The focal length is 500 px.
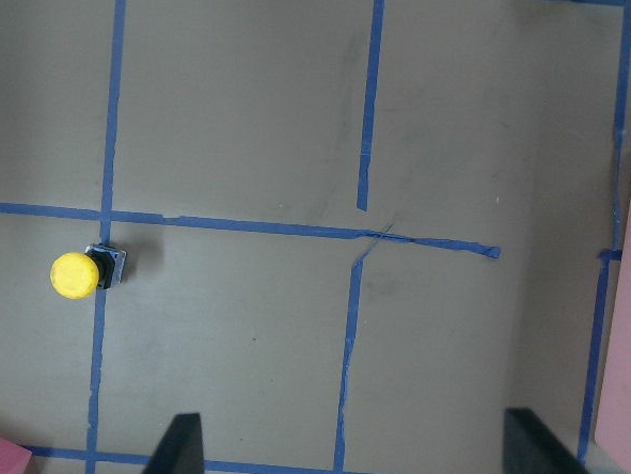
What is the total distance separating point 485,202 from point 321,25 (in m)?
0.23

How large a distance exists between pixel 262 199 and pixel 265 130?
64mm

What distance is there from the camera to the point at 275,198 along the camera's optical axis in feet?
1.55

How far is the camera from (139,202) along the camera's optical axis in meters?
0.47

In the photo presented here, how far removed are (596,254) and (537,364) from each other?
119mm

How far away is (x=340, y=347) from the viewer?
478 mm

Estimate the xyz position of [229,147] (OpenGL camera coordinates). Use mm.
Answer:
(-82, 84, -469)

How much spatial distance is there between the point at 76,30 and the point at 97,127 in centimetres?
9.2

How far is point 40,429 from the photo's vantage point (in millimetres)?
481

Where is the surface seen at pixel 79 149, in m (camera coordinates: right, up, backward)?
(-0.224, 0.082, -0.469)

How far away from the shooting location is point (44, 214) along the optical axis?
18.58 inches

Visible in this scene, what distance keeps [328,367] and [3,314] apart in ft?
1.05

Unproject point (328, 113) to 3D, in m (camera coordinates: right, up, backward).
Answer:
(0.012, 0.116, -0.468)

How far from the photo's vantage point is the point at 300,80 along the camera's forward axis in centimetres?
46.6

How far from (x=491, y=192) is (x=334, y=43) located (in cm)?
20.4

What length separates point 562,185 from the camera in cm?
47.1

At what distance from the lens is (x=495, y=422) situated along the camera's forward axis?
48.1 cm

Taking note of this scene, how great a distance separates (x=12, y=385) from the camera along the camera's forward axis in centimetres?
47.9
